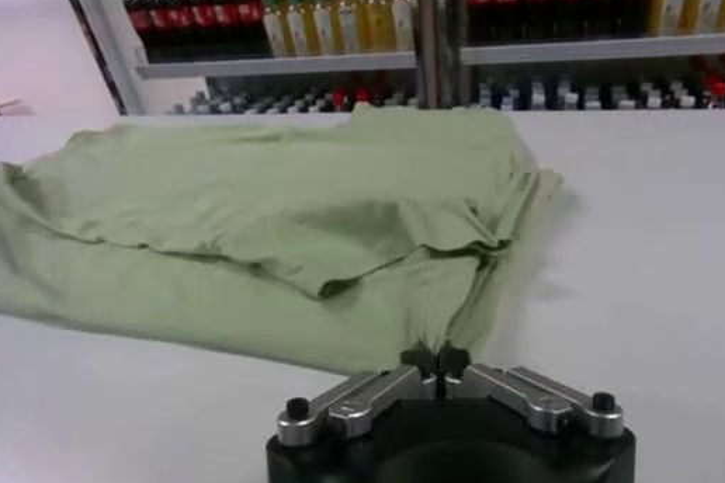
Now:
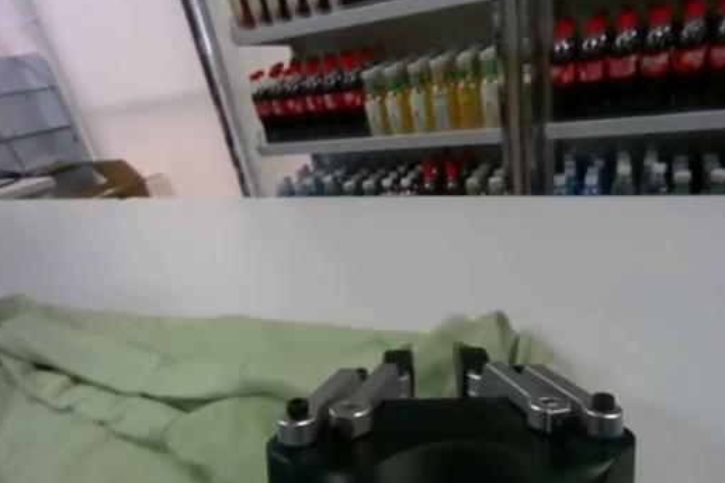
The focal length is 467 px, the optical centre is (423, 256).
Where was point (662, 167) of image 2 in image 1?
[574, 97]
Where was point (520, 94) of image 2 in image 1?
[434, 14]
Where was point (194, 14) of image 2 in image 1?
out of view
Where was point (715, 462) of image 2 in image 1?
[633, 370]
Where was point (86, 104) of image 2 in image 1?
out of view
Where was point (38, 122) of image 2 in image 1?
out of view
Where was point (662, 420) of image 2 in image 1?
[581, 332]
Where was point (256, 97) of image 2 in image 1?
[129, 5]
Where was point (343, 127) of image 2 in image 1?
[239, 45]
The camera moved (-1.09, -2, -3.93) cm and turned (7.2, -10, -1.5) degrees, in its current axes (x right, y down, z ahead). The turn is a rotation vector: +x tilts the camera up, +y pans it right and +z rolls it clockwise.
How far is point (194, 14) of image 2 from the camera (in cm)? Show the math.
Same point in image 1: out of view, so can't triangulate
Depth by eye ~ 140.0 cm
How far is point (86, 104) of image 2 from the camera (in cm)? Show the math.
Same point in image 1: out of view, so can't triangulate
Depth by eye ~ 271.0 cm
